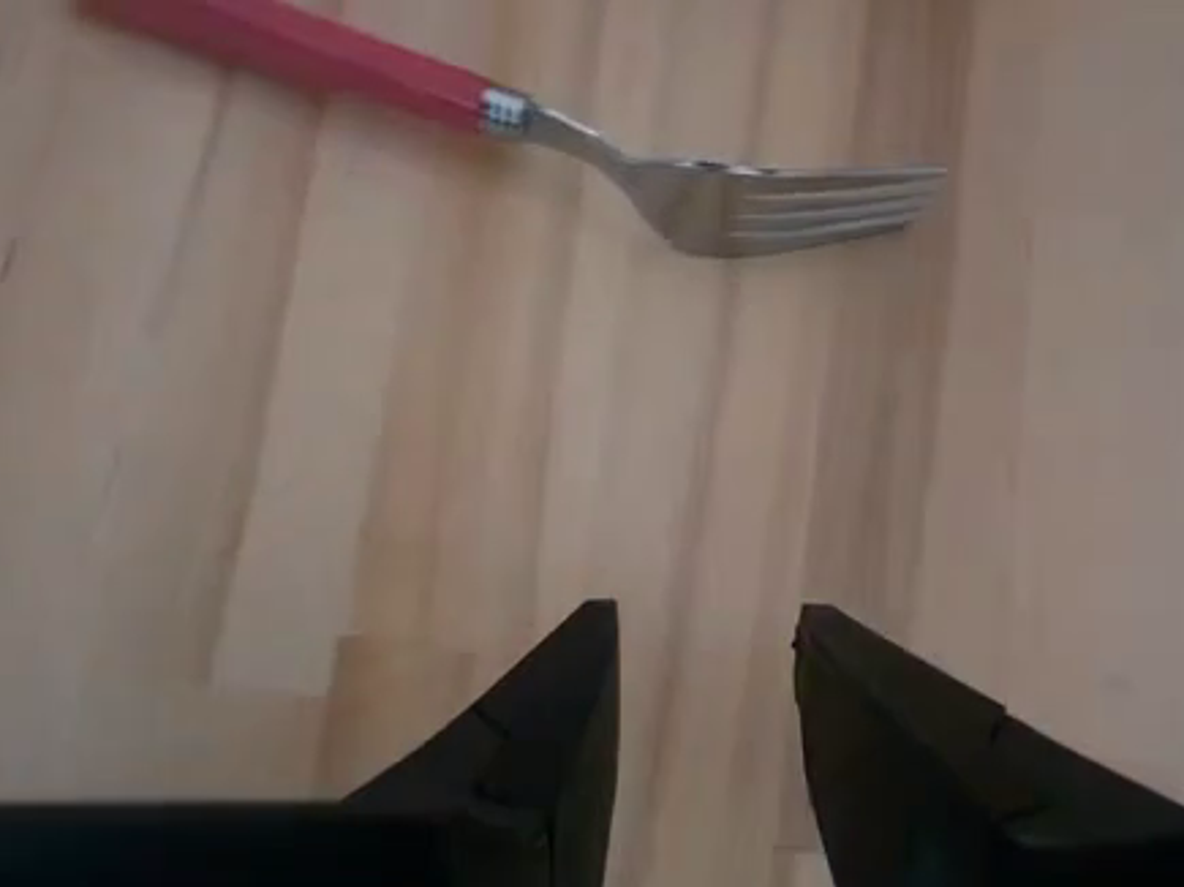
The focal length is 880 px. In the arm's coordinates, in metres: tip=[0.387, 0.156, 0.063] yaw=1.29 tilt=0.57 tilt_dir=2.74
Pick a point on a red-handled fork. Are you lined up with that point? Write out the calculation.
Red-handled fork: at (725, 208)
Going straight down, the gripper lands at: (674, 668)
Error right in the picture ≈ 0.013 m
Error up in the picture ≈ 0.100 m
Picture right, in the arm's axes = (cos(yaw), sin(yaw)) = (cos(1.29), sin(1.29)) = (0.277, 0.961)
Picture up, in the arm's axes = (-sin(yaw), cos(yaw)) = (-0.961, 0.277)
Move = error right × picture right + error up × picture up = 0.013 × (0.277, 0.961) + 0.100 × (-0.961, 0.277) = (-0.092, 0.040) m
Target = tip + move = (0.387, 0.156) + (-0.092, 0.040) = (0.295, 0.196) m
Distance to move = √((-0.092)² + 0.040²) = 0.100 m
Lined up (within 0.02 m)? 0.100 ≥ 0.02, so no
